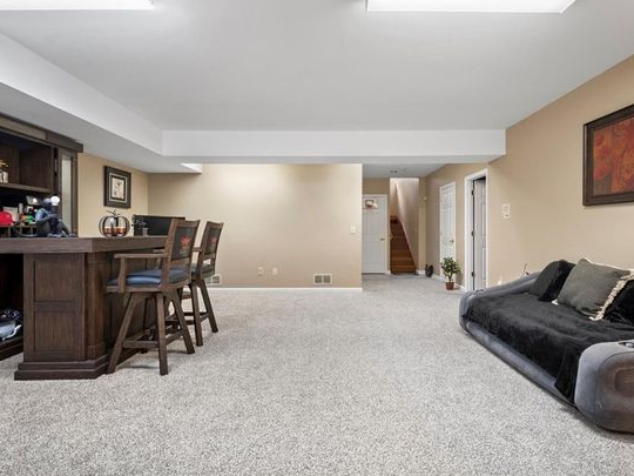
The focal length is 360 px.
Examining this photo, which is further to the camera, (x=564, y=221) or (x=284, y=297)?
(x=284, y=297)

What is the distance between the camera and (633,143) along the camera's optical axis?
273 centimetres

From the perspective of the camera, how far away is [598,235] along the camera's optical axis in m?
3.14

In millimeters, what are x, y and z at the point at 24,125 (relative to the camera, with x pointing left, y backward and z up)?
(2789, -3526, 1078)

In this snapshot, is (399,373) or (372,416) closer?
(372,416)

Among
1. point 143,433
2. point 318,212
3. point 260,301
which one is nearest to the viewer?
point 143,433

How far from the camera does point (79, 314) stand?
2.67 m

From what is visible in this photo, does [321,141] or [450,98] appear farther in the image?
[321,141]

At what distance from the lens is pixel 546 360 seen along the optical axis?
2275mm

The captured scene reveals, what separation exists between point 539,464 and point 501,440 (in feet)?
0.68

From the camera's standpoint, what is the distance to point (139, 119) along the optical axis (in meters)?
4.45

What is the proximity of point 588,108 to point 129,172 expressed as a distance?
6.37 m

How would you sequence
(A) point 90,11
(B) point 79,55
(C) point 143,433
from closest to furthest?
(C) point 143,433 → (A) point 90,11 → (B) point 79,55

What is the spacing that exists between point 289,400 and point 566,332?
1841 millimetres

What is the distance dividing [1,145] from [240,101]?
95.0 inches

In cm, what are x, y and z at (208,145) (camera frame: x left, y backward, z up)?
(149, -502, 128)

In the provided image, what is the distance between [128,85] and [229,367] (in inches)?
109

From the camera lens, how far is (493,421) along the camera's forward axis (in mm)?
1990

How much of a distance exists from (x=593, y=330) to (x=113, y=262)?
3.51 meters

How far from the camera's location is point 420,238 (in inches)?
367

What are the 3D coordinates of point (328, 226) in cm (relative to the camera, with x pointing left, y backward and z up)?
(-21, -674, 22)

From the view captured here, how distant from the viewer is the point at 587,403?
72.6 inches

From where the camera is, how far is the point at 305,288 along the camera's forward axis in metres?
6.74
